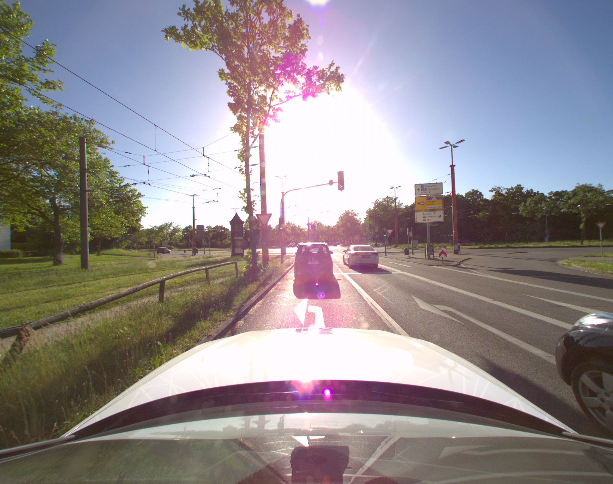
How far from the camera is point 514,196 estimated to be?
56278 mm

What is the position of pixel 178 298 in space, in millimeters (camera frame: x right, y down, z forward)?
(-2846, 1227, 4948)

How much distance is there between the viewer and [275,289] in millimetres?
7843

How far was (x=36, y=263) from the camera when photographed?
90.7 feet

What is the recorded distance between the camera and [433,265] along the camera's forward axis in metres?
14.9

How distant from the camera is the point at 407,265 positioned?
14.8m

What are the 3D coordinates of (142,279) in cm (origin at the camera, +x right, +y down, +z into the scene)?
(-761, 172, 1034)

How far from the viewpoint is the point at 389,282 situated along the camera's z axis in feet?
29.2

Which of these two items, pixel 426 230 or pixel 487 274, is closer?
pixel 487 274

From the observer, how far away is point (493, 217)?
191 ft

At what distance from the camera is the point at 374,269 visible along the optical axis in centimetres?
1305

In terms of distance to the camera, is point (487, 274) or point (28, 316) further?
point (487, 274)

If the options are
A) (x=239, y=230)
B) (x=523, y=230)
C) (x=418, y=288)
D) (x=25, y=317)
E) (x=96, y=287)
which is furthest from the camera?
(x=523, y=230)

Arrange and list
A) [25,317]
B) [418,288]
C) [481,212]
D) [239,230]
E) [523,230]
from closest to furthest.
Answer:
[25,317] < [418,288] < [239,230] < [523,230] < [481,212]

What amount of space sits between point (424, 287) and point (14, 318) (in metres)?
10.4

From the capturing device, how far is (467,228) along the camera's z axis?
200 feet

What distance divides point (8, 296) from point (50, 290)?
108 inches

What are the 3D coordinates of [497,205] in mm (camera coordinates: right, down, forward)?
(48238, -9070, 59174)

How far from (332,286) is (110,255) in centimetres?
5496

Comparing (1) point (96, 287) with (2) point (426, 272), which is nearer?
(1) point (96, 287)

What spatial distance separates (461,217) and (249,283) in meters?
62.6

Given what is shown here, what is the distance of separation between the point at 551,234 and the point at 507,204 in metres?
10.9

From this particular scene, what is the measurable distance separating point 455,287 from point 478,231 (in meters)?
64.8
